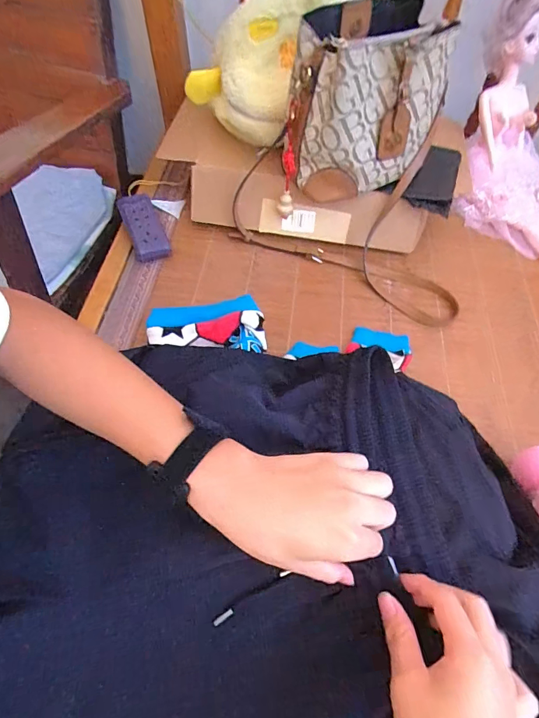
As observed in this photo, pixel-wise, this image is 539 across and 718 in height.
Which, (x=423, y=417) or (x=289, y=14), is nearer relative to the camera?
(x=423, y=417)

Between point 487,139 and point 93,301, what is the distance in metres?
0.699

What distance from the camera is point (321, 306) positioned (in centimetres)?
58.7

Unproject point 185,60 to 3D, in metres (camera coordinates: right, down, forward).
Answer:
(-0.171, -0.610, 0.827)

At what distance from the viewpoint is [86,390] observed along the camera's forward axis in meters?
0.304

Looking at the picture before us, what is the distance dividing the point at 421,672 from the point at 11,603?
326mm

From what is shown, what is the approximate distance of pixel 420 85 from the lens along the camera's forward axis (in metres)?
0.494

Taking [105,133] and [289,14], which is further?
[105,133]

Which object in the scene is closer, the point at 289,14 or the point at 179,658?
the point at 179,658

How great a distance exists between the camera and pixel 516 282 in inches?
24.92

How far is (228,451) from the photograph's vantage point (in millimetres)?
296

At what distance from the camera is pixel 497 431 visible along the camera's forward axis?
1.614 feet

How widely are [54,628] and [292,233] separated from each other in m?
0.564

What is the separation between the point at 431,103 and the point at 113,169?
61.3 centimetres

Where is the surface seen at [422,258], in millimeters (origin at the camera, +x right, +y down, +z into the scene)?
(248, -163, 640)

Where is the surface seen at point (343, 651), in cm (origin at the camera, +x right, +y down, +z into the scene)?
(6.2, 24.0, 33.0)

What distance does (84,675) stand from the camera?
333 millimetres

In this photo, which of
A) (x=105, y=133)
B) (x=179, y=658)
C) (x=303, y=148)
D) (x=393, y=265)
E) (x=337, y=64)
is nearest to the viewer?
(x=179, y=658)

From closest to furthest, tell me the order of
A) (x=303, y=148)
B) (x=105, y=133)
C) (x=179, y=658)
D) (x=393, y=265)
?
(x=179, y=658) → (x=303, y=148) → (x=393, y=265) → (x=105, y=133)

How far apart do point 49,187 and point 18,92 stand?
0.707 feet

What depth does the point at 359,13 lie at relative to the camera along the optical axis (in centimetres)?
51.6

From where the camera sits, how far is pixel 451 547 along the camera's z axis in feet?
1.062

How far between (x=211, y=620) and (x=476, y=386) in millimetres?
415
